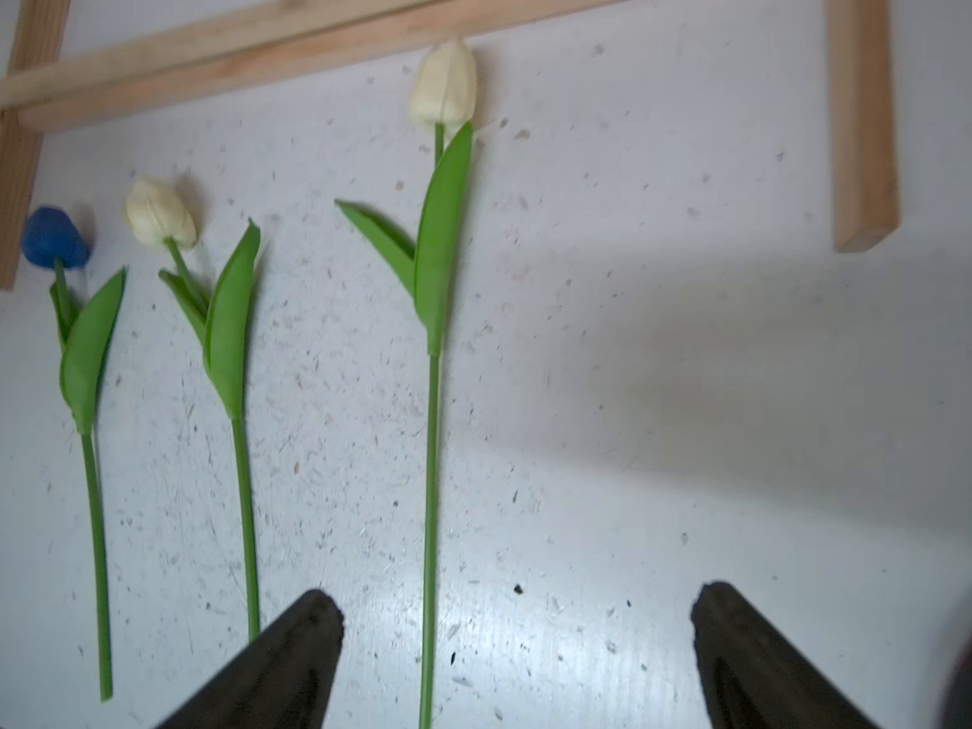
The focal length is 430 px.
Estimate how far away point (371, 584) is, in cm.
22.7
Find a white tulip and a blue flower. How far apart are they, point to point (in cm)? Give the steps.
White tulip: at (446, 77), depth ≈ 22.4 cm
Blue flower: at (52, 242), depth ≈ 31.1 cm
Offset across the image ≈ 30.6 cm
Depth offset = 31.1 - 22.4 = 8.7 cm
Straight-line distance = √(offset across the image² + depth offset²) = √(30.6² + 8.7²) = 31.8 cm
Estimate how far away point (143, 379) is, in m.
0.297
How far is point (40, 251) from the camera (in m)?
0.311
